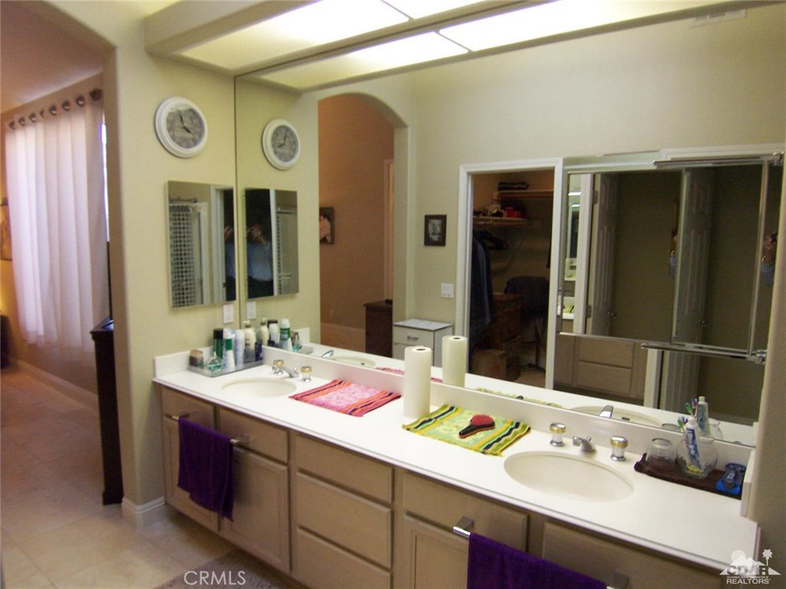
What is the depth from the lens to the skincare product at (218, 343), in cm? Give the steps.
Edge pixels: (218, 328), (218, 357)
True span across the view ~ 16.7 cm
Apparent span = 357 - 328 = 29 px
Focal length ~ 520 px
Distance from the camera = focal length * true span / apparent span = 520 * 16.7 / 29 = 299.4 cm
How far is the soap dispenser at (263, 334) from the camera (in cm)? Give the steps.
Edge pixels: (263, 318), (262, 351)
True span across the view ~ 19.2 cm
Apparent span = sqrt((263 - 262)**2 + (351 - 318)**2) = 33 px
Distance from the camera = focal length * true span / apparent span = 520 * 19.2 / 33 = 302.5 cm
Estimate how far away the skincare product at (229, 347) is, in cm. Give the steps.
Edge pixels: (228, 328), (229, 371)
True span across the view ~ 23.9 cm
Apparent span = sqrt((229 - 228)**2 + (371 - 328)**2) = 43 px
Distance from the camera = focal length * true span / apparent span = 520 * 23.9 / 43 = 289.0 cm
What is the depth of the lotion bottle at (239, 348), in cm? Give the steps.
Edge pixels: (240, 329), (239, 367)
True span across the view ~ 21.8 cm
Apparent span = sqrt((240 - 239)**2 + (367 - 329)**2) = 38 px
Distance from the camera = focal length * true span / apparent span = 520 * 21.8 / 38 = 298.3 cm
